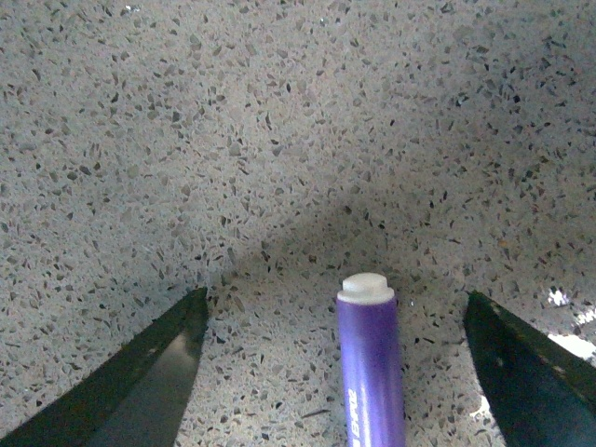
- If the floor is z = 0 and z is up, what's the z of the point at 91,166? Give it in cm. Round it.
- approximately 0 cm
